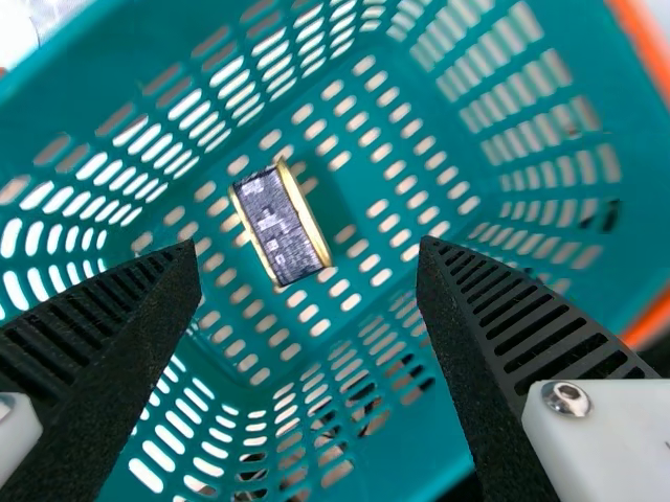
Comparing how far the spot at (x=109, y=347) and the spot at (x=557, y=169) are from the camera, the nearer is the spot at (x=109, y=347).
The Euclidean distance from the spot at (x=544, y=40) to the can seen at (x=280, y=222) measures 0.216 m.
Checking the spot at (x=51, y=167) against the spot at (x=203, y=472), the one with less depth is the spot at (x=51, y=167).
